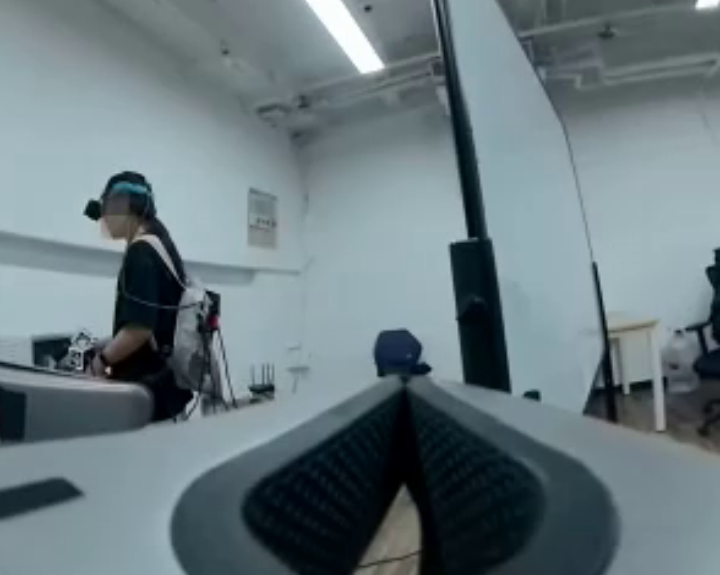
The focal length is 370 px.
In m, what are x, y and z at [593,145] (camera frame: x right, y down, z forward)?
(2.160, -1.237, 2.807)

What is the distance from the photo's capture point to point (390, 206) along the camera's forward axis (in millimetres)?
3639

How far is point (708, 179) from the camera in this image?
2.372 meters

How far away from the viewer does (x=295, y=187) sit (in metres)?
3.868

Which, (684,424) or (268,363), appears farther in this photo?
(268,363)

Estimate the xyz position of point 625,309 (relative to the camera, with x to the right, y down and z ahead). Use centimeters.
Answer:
(226.3, 29.3, 276.2)

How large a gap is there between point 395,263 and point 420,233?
0.376 metres

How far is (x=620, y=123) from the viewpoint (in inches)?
105.65

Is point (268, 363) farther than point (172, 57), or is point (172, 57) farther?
point (268, 363)

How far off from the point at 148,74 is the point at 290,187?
1805 millimetres

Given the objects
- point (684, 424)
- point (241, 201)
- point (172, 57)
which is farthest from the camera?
point (241, 201)

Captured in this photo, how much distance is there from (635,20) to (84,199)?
461.9cm

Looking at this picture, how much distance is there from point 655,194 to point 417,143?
93.42 inches

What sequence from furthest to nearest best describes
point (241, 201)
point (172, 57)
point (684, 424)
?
1. point (241, 201)
2. point (172, 57)
3. point (684, 424)

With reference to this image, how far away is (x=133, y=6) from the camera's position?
6.404ft

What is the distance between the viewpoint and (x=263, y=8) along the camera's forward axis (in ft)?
7.550

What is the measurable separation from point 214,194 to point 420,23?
231.4 centimetres

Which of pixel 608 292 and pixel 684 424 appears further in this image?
pixel 608 292

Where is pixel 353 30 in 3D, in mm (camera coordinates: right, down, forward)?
(-81, -1598, 1962)

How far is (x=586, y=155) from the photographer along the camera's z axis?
9.337 ft

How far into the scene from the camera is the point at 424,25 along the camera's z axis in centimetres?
264.9

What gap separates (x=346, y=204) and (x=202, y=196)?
151.1 centimetres

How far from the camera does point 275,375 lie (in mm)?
3503
